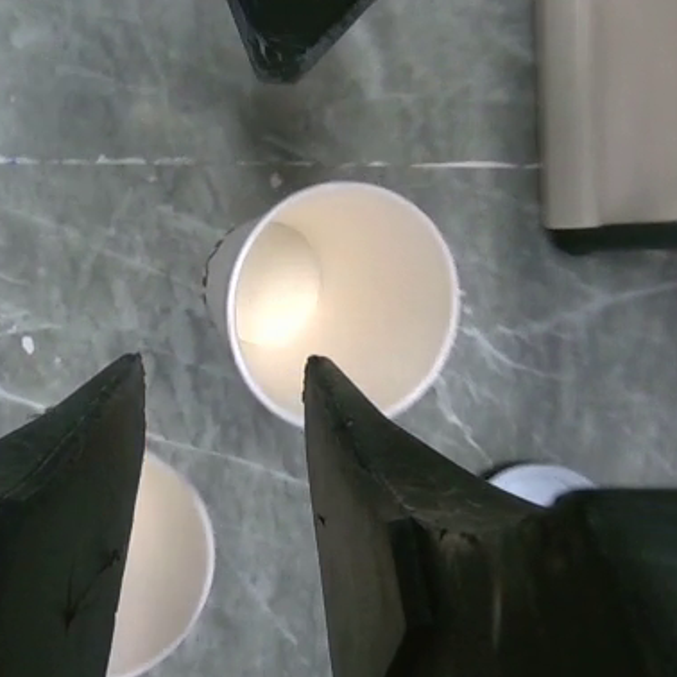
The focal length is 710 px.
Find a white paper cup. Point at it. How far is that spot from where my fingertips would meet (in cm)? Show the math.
Where the fingertips would meet: at (222, 374), depth: about 14.9 cm
White paper cup: at (169, 572), depth: about 24.7 cm
Forward = object depth - fingertip depth = 24.7 - 14.9 = 9.8 cm
Right of the fingertips: about -2.2 cm
Down from the fingertips: about 8.2 cm
Distance = sqrt(forward^2 + right^2 + down^2) = sqrt(9.8^2 + (-2.2)^2 + 8.2^2) = 13.0 cm
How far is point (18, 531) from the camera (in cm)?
7.3
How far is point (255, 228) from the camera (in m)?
0.238
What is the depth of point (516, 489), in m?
0.382
